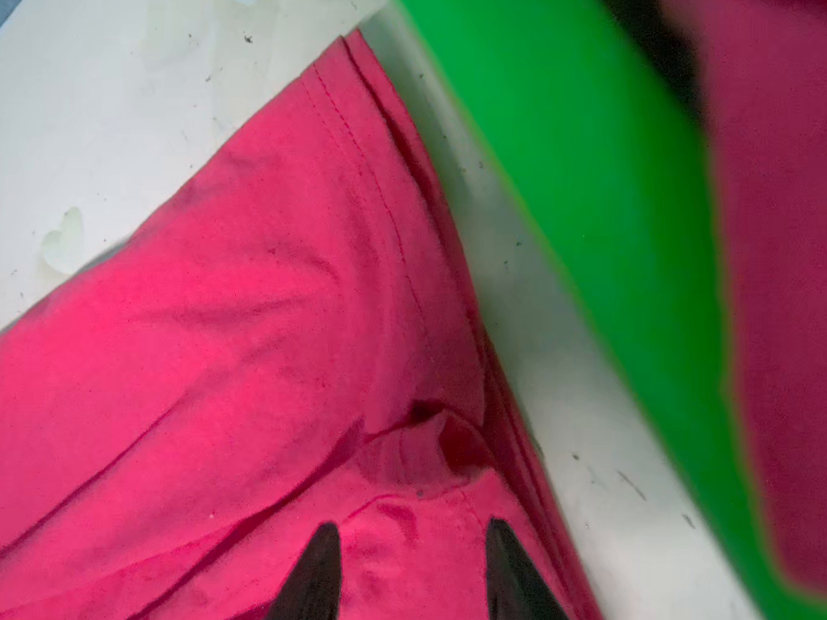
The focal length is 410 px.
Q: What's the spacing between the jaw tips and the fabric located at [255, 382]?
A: around 8.2 centimetres
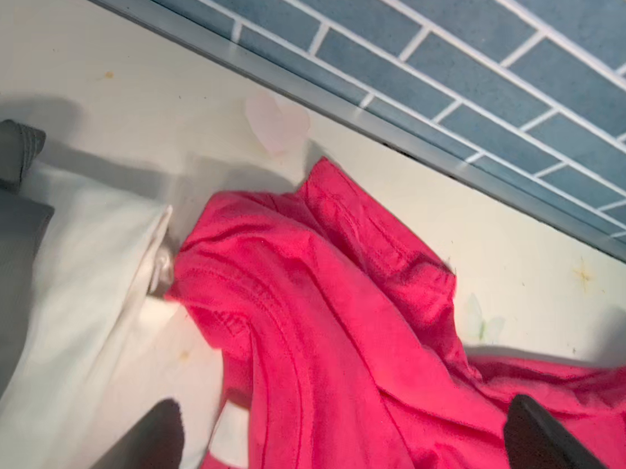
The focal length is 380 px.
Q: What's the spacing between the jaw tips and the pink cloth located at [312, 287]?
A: around 15.7 centimetres
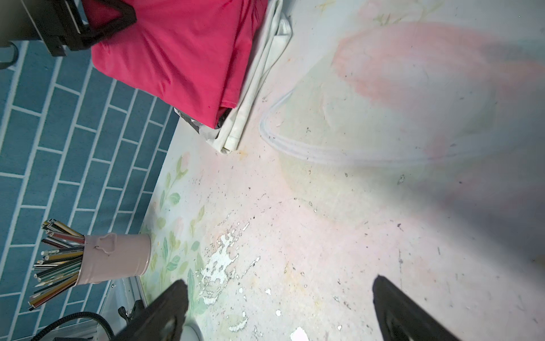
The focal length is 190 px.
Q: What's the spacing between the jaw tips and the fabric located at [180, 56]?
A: around 29.5 centimetres
